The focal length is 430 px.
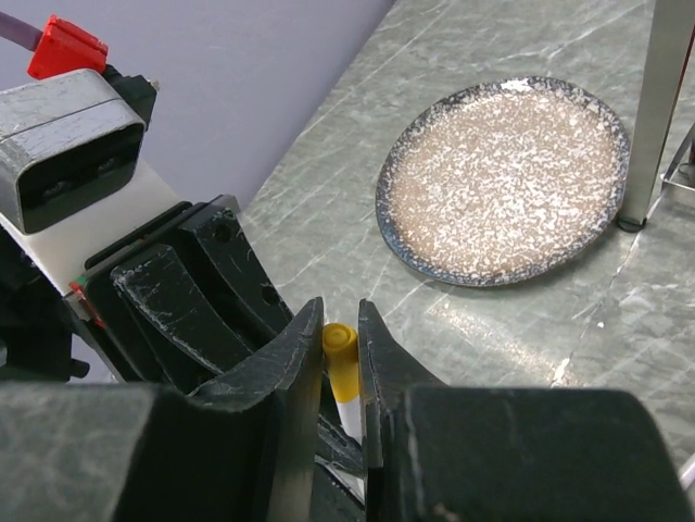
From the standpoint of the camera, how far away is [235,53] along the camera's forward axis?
611mm

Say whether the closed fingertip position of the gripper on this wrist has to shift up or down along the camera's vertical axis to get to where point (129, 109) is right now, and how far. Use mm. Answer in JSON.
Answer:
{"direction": "up", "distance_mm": 65}

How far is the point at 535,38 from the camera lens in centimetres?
55.3

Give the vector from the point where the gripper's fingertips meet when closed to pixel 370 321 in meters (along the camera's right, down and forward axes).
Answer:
(0.010, -0.001, -0.029)

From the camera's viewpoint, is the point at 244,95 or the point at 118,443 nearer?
the point at 118,443

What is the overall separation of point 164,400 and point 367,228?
51.6 cm

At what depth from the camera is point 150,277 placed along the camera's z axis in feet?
0.484

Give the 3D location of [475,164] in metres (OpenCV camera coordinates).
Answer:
(0.140, -0.111, 0.501)

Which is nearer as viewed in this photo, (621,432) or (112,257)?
(621,432)

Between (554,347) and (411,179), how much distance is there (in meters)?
0.259

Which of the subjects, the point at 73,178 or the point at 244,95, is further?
the point at 244,95

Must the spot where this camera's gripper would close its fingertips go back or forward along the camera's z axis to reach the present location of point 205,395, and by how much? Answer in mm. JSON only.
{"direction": "back", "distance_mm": 75}

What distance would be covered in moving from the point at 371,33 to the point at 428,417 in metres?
0.839

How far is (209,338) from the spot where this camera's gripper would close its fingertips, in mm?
52

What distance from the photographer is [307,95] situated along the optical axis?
72.1 cm

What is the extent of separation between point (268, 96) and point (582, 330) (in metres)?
0.552

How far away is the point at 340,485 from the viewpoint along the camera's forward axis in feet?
1.380

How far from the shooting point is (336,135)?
0.656 m

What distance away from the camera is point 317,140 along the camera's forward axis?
0.671 meters

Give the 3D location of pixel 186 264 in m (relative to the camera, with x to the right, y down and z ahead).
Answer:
(-0.067, 0.002, 0.167)

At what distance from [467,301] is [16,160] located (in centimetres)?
39.6

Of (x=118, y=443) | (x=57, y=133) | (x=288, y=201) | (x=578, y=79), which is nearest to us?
(x=118, y=443)

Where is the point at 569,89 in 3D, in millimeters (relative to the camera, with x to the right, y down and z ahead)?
(238, -188, 470)

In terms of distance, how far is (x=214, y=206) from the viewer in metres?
0.176

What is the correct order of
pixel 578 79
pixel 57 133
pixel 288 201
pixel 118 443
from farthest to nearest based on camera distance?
pixel 288 201
pixel 578 79
pixel 57 133
pixel 118 443

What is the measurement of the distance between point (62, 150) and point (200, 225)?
5.5 centimetres

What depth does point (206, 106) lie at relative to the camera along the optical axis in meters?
0.609
